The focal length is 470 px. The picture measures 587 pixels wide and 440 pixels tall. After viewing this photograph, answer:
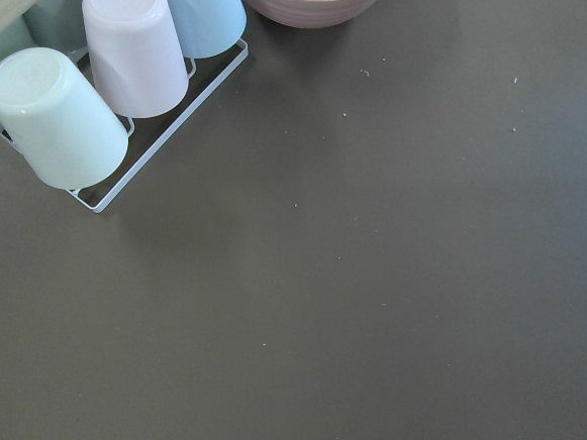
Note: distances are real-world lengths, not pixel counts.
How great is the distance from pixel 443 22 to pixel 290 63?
181 mm

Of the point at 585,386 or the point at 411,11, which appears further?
the point at 411,11

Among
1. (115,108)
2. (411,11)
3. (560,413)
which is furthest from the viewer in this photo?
(411,11)

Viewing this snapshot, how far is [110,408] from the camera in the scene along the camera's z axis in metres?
0.41

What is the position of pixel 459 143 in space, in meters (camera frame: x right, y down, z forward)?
(0.174, -0.080, 0.492)

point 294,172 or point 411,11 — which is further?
point 411,11

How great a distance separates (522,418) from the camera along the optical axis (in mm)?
430

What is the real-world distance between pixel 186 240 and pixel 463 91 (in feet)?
1.09

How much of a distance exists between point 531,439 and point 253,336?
0.883 feet

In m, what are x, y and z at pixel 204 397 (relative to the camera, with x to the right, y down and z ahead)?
(-0.079, 0.157, 0.417)

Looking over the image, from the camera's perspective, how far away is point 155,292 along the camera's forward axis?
1.428 feet

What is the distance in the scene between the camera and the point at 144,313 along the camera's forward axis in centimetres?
43.0

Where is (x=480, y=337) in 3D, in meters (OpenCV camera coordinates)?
(0.176, 0.111, 0.445)

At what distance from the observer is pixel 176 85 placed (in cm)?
37.5

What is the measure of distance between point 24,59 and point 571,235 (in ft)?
1.65

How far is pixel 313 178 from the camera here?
47.3cm

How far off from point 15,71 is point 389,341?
0.37 m

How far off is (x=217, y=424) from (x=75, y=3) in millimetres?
367

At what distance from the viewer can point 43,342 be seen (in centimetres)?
41.8

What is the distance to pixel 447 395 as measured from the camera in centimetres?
43.1

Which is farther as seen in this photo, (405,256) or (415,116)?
(415,116)

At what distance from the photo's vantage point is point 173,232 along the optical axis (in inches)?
17.72

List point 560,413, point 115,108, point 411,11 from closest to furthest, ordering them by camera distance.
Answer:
1. point 115,108
2. point 560,413
3. point 411,11
